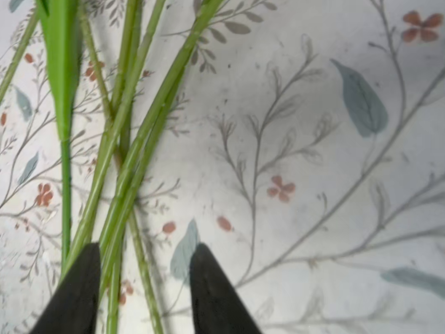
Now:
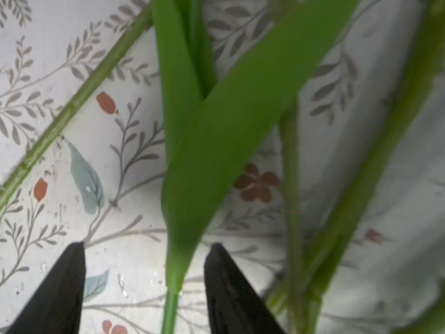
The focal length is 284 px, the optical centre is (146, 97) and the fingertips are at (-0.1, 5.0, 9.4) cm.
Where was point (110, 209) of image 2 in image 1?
[35, 114]
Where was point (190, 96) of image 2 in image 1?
[45, 18]
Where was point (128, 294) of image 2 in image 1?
[48, 161]
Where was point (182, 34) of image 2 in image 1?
[40, 4]
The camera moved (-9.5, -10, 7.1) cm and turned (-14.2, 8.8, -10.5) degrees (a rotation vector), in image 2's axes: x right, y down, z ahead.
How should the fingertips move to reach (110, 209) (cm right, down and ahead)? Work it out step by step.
Match in image 1: (35, 114)
Lens distortion: small
Without the rotation = (35, 114) rotated by (14.2, -8.8, 10.5) degrees = (-17, 14)
Parallax in y = 14 - 209 = -195 px
Pixels from centre = 14 - 97 = -83 px
Depth = (focal length × move down - pixels from centre × move ahead) / parallax = (284 × (-10) - (-83) × 7.1) / (-195) = (-2840 - (-589.3)) / (-195) = -2250.7 / (-195) = 11.5 cm
Right of the camera ≈ -1.4 cm
Down from the camera ≈ 4.3 cm
Offset = (right, down, depth) - fingertips = (-1.4, 4.3, 11.5) - (-0.1, 5.0, 9.4) = (-1.3, -0.7, 2.1) cm
Would closing now pinch that exact spot? no
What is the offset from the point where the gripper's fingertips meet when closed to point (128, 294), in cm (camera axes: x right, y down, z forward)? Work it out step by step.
Match in image 1: (48, 161)
Lens distortion: small
Without the rotation = (48, 161) rotated by (14.2, -8.8, 10.5) degrees = (-6, 68)
Parallax in y = 68 - 294 = -226 px
Pixels from centre = 68 - 97 = -29 px
Depth = (focal length × move down - pixels from centre × move ahead) / parallax = (284 × (-10) - (-29) × 7.1) / (-226) = (-2840 - (-205.9)) / (-226) = -2634.1 / (-226) = 11.7 cm
Right of the camera ≈ -0.7 cm
Down from the camera ≈ 7.6 cm
Offset = (right, down, depth) - fingertips = (-0.7, 7.6, 11.7) - (-0.1, 5.0, 9.4) = (-0.6, 2.6, 2.3) cm
Would closing now pinch that exact spot? no
